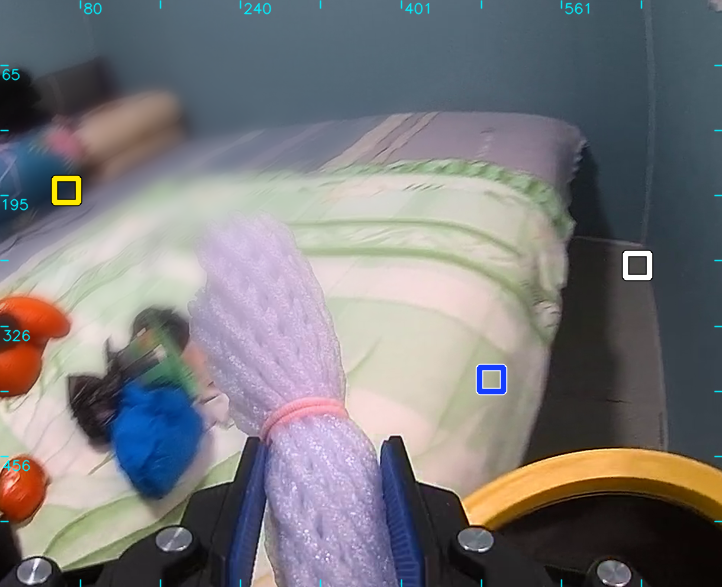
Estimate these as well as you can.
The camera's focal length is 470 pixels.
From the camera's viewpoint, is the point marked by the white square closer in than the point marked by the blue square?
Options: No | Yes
No
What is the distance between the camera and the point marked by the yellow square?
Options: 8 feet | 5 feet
5 feet
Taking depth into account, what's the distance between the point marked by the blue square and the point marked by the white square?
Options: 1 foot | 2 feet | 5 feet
5 feet
